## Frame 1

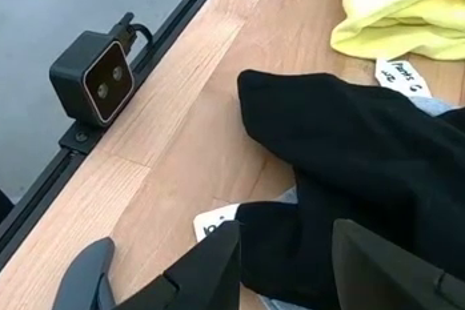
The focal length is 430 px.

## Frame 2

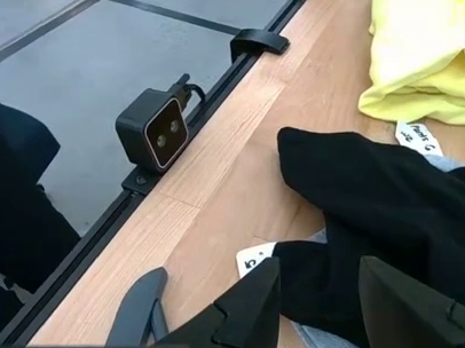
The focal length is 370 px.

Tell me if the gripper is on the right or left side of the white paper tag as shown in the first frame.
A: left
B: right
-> A
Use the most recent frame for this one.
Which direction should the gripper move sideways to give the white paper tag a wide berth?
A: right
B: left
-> B
